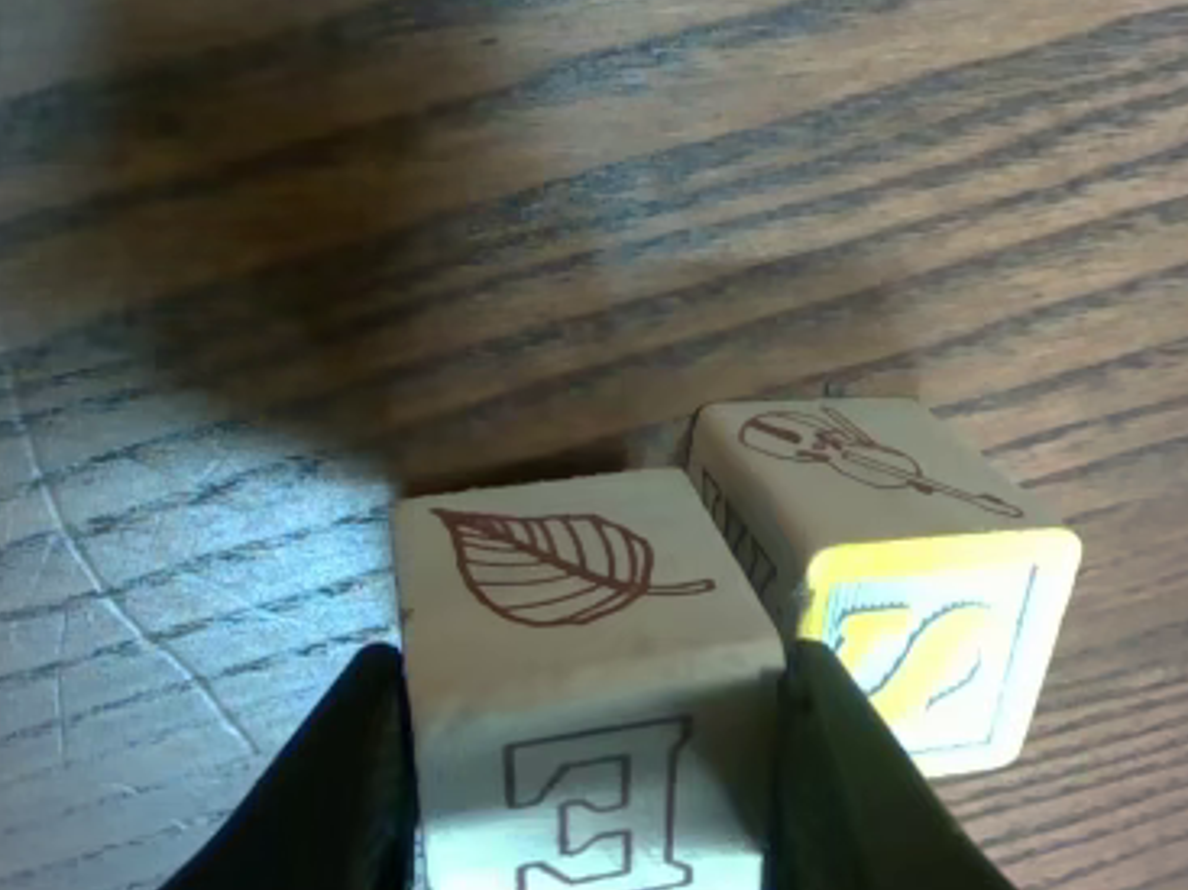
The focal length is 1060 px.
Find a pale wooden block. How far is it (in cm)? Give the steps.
Location: (594, 655)
Endpoints: (413, 714), (774, 680)
Size in the image = √((774 - 413)² + (714 - 680)²) = 363 px
True size ≈ 2.9 cm
Distance = focal length × true size / size in the image = 1060 × 2.9 / 363 = 8.5 cm
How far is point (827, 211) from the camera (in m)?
0.116
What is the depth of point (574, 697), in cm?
8.1
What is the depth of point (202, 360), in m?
0.106
